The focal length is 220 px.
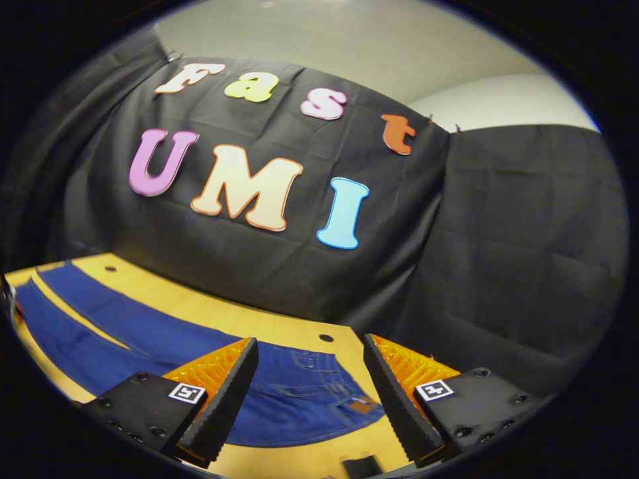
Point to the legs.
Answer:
(138, 324)

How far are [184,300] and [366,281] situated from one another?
0.726 m

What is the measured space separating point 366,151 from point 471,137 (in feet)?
2.145

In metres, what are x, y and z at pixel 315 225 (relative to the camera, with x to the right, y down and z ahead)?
(-0.015, -0.056, 0.760)

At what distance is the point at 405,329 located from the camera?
2.952 ft

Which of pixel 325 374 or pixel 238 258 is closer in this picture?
pixel 325 374

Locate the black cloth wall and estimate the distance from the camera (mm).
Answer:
[484,253], 685 mm

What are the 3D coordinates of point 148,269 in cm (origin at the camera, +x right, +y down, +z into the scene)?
(-67.7, 13.1, 62.9)

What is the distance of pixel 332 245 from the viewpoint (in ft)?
2.565

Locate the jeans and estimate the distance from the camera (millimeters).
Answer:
(299, 400), 318 millimeters

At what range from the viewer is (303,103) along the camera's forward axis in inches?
27.52

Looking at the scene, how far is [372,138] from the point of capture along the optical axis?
0.789 m

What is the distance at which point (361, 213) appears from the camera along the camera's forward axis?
31.78 inches

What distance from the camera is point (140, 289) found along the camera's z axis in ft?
1.681

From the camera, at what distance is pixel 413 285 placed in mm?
935

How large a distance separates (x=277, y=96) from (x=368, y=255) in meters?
0.828

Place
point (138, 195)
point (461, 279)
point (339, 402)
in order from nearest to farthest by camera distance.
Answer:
point (339, 402) < point (138, 195) < point (461, 279)

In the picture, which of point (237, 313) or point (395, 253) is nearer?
point (237, 313)

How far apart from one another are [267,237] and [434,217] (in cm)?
77.2

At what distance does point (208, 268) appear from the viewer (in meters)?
0.680
